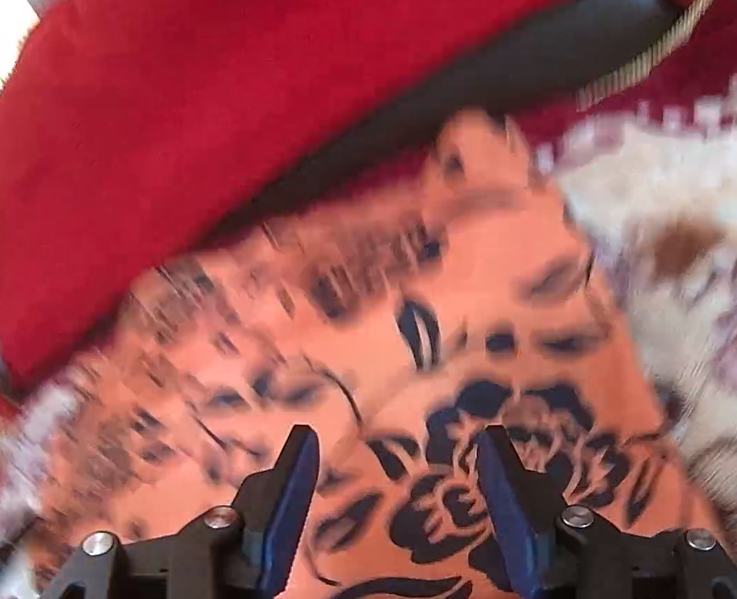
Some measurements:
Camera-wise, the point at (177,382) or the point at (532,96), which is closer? the point at (177,382)
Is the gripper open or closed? It is open.
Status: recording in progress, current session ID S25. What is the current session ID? The current session ID is S25.
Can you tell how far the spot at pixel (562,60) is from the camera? 11.6 inches
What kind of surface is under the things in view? They are on a patterned, carpet-like surface in cream and dark red.
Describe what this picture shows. A gripper is held over an orange cloth with a dark floral pattern, with a large red item with a dark edge behind it and a patterned cream and dark red surface around it.
